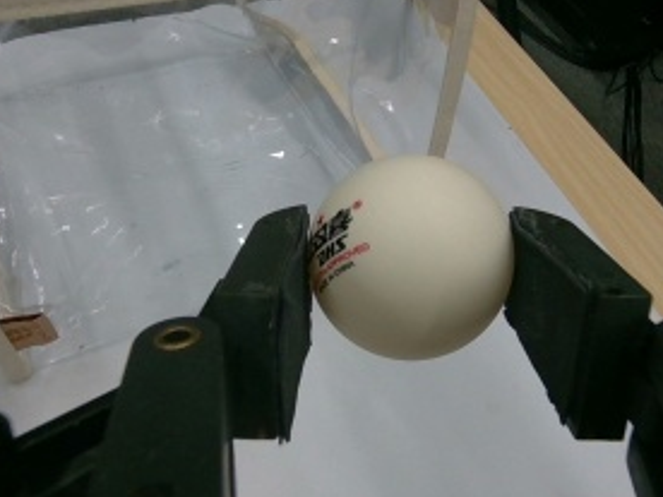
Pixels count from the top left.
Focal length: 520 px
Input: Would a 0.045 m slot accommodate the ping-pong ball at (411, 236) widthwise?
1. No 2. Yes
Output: 2
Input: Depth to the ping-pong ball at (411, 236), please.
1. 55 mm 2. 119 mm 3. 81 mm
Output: 3
